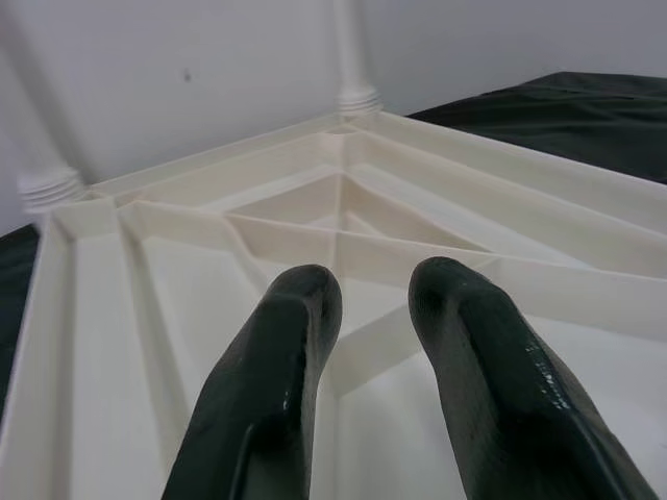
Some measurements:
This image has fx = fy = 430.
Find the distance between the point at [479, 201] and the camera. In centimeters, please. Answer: 34.0 cm
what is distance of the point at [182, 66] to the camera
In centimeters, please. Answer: 48.8 cm
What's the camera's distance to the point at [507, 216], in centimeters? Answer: 31.4 cm
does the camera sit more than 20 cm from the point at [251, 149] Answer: yep
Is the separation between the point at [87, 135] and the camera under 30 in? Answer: yep
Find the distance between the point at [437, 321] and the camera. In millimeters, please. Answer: 86 mm
